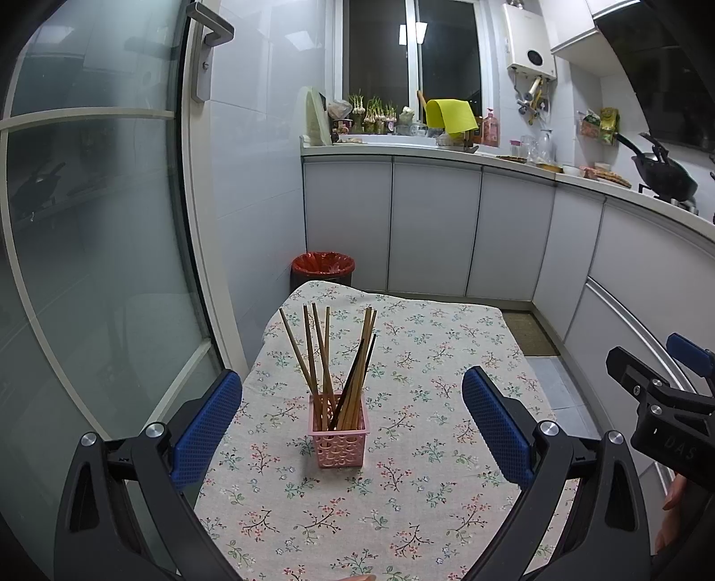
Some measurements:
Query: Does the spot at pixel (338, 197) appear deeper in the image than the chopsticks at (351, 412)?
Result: yes
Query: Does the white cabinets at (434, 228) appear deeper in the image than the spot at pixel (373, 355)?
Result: yes
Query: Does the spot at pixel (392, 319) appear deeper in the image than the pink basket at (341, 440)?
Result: yes
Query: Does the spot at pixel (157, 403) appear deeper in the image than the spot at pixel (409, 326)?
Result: no
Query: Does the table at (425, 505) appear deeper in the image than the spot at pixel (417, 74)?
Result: no
